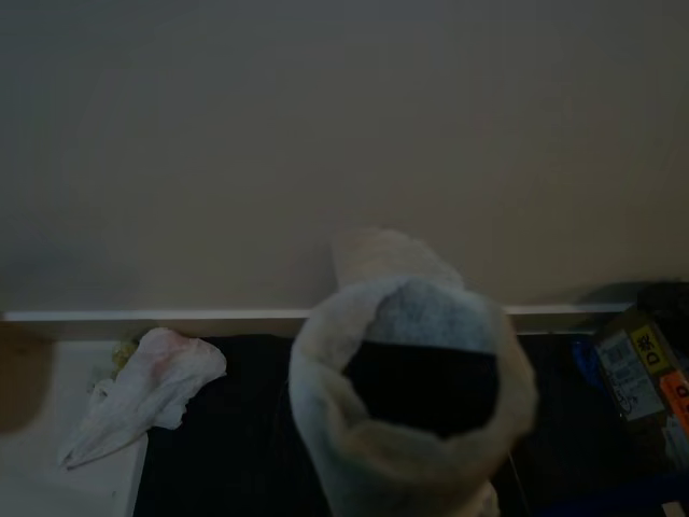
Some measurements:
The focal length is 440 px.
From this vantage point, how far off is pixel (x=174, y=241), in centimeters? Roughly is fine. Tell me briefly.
Approximately 56 cm.
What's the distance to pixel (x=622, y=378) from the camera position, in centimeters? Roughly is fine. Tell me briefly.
Somewhere near 75 cm.
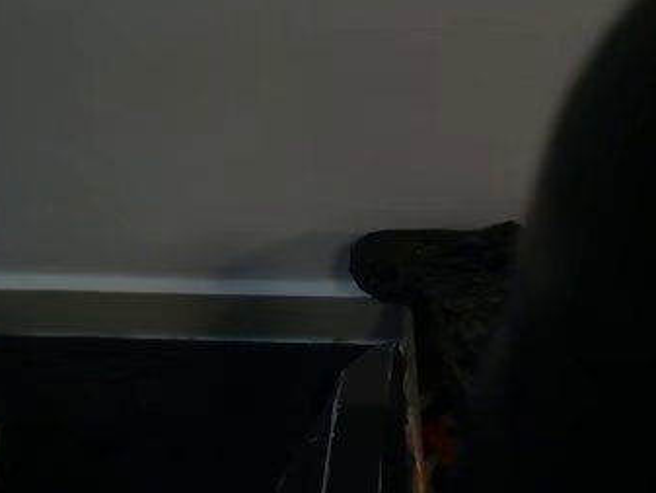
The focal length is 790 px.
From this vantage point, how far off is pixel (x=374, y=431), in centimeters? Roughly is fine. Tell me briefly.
Approximately 8 cm.
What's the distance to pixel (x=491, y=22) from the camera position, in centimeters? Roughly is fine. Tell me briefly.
Somewhere near 47 cm.
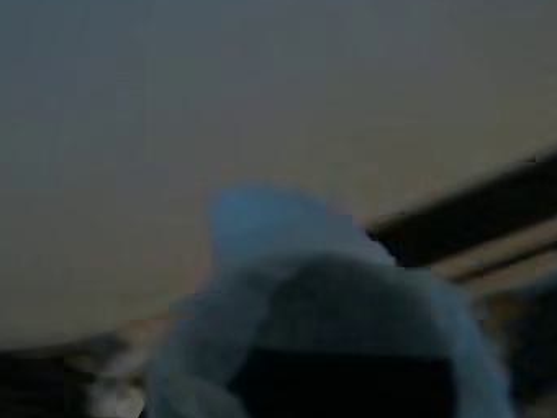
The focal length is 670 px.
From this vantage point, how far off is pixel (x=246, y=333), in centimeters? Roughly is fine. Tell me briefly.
Approximately 7 cm.
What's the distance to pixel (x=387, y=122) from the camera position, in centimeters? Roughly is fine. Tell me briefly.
Somewhere near 50 cm.
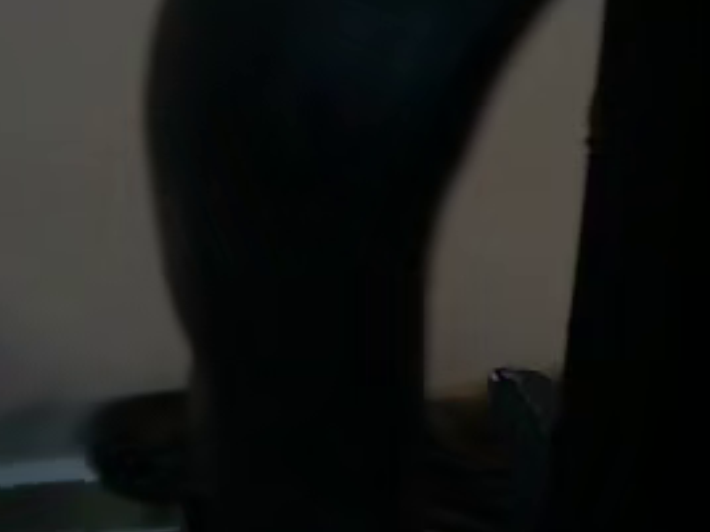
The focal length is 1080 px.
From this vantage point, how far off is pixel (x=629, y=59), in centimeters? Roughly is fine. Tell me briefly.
Approximately 6 cm.
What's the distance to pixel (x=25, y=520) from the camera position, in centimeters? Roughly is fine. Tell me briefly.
Somewhere near 72 cm.
